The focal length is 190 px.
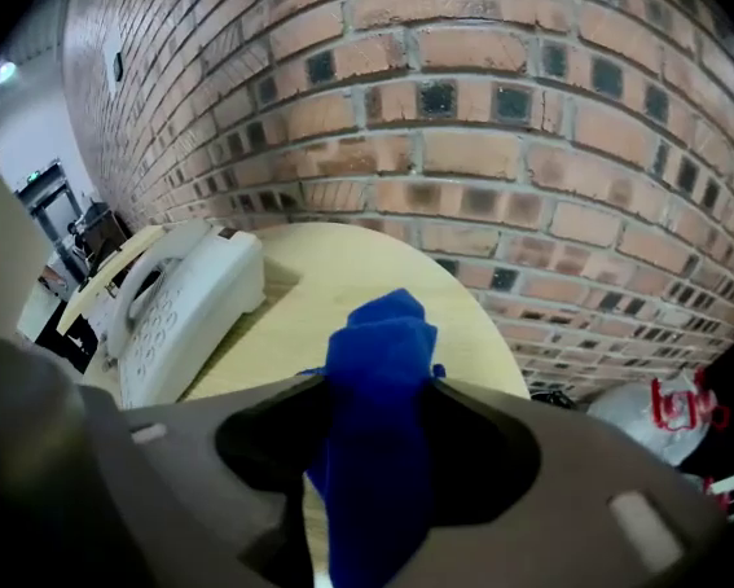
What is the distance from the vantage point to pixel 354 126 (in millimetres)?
200

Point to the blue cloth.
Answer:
(379,367)

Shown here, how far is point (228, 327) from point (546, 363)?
640 millimetres

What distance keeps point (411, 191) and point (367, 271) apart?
132mm

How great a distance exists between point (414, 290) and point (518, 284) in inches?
8.80

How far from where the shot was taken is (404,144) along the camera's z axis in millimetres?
198

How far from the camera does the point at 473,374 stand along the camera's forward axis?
120 mm

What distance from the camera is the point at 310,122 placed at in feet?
0.69

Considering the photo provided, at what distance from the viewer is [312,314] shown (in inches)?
7.14

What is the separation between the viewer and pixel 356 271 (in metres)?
0.21

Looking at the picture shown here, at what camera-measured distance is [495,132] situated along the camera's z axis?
0.15 metres

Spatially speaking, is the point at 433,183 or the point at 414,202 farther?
the point at 414,202

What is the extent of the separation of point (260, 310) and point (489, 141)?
12.31 inches

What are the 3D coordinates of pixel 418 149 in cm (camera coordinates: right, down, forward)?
(6.2, -17.4, 19.6)

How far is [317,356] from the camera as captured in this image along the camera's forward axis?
0.15 meters

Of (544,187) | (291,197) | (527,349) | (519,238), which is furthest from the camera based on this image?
(527,349)

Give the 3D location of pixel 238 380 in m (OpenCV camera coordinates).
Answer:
(-0.108, 0.074, 0.144)

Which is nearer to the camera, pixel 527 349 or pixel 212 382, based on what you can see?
pixel 212 382
